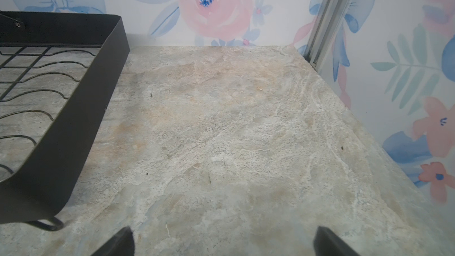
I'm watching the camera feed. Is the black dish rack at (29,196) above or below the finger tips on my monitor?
Above
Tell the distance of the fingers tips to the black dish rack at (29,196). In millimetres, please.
Approx. 131 millimeters
